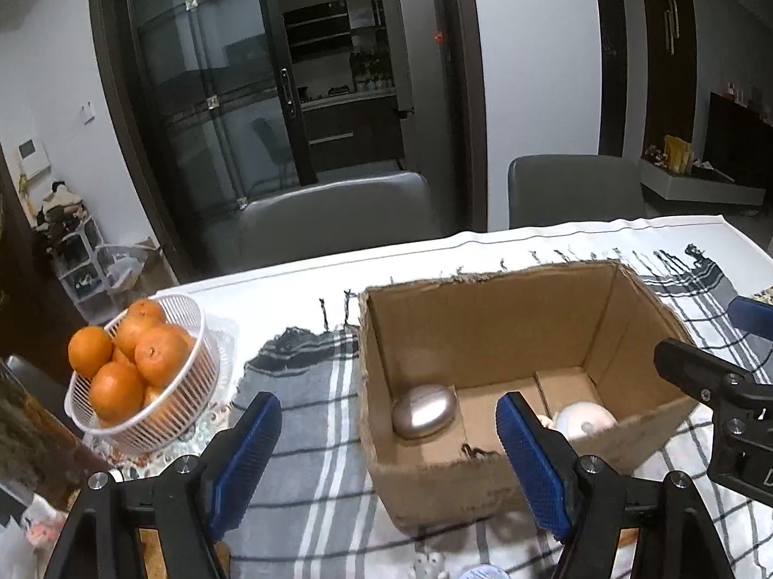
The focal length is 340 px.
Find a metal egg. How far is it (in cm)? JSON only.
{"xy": [424, 411], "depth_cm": 29.6}
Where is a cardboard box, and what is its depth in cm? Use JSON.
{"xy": [562, 334], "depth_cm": 29.6}
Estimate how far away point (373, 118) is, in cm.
281.1
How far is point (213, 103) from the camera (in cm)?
109.0
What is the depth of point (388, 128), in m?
2.88
